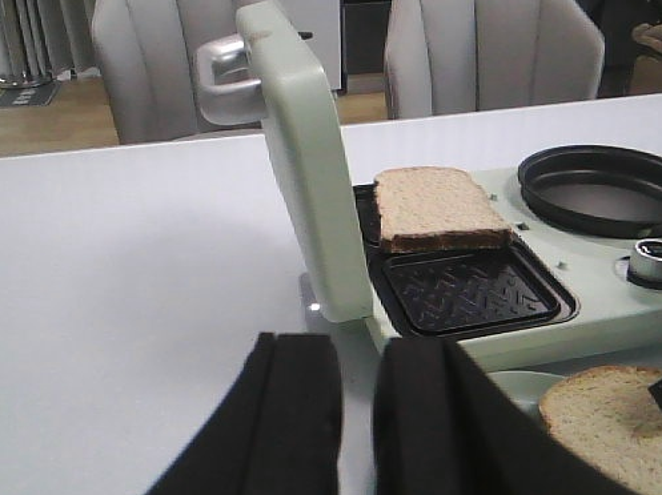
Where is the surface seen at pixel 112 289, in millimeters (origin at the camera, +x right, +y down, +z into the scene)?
(-197, 38, 605)

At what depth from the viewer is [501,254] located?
0.524 meters

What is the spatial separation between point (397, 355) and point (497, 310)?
14.49 inches

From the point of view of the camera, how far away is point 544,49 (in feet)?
4.604

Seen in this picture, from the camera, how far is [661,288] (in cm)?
47.0

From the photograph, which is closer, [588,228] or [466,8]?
[588,228]

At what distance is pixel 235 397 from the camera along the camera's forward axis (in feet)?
0.305

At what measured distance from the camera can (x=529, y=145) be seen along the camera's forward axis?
0.874 m

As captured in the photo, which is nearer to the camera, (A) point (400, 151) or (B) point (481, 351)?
(B) point (481, 351)

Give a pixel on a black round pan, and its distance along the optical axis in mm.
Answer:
(613, 189), 620 mm

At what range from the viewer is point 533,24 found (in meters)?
1.405

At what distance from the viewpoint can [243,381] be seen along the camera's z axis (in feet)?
0.320

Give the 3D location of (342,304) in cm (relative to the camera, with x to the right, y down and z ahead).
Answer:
(0.7, 3.4, 39.3)

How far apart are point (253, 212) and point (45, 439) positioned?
34.0cm

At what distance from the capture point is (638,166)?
2.090 feet

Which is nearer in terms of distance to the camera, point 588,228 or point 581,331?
point 581,331

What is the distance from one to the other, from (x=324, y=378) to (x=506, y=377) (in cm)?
37.8
